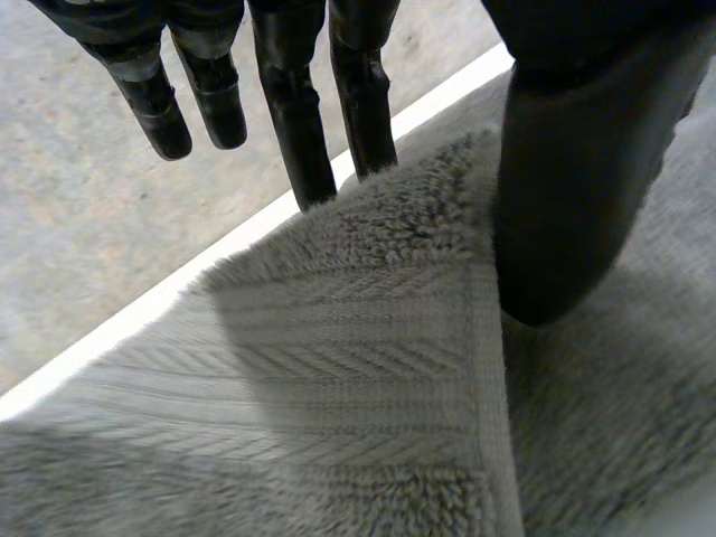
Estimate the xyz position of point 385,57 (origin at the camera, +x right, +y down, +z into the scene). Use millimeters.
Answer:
(37, -303, 616)

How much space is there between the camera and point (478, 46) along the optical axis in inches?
25.93

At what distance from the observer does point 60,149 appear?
0.512 m

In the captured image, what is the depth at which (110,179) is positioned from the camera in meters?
0.537

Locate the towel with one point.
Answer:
[359,370]

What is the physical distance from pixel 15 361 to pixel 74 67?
367 mm

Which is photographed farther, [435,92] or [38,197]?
[435,92]

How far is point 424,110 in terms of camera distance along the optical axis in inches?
22.83

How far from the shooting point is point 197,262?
1.859 feet

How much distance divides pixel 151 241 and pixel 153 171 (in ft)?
0.292

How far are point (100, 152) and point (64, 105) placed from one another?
0.198ft

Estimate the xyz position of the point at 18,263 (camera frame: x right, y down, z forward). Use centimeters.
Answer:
(-41.1, -1.1, 52.5)

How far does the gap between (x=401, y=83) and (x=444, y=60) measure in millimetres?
78

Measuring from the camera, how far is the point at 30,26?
0.476 metres

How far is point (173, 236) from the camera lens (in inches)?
22.73

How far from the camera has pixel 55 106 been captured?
19.68 inches
